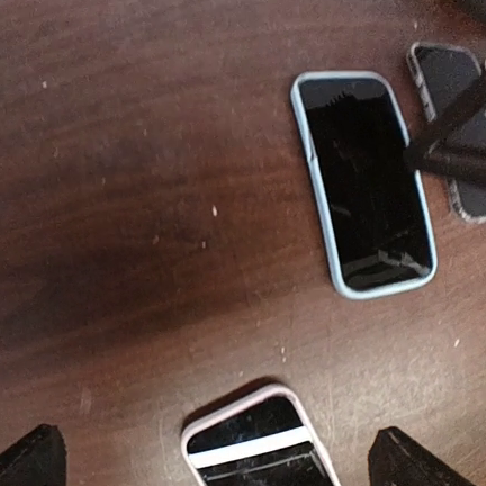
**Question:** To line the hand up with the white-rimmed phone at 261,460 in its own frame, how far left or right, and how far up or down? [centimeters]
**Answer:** right: 2.6cm and down: 10.6cm

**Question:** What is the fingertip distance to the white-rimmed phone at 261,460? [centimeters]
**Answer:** 13.1cm

